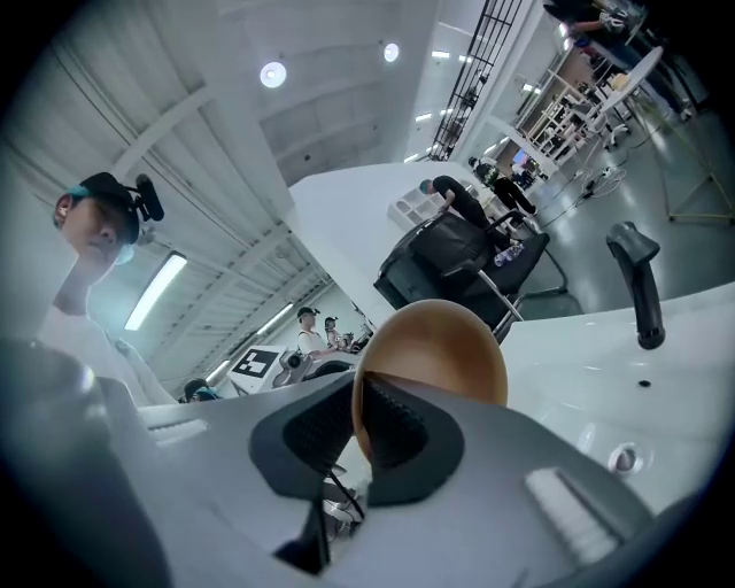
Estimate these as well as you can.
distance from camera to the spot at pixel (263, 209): 2.0 meters.
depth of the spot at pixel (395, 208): 2.7 meters.
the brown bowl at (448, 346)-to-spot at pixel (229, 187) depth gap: 1.3 meters.
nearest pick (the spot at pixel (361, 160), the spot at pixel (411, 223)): The spot at pixel (411, 223).
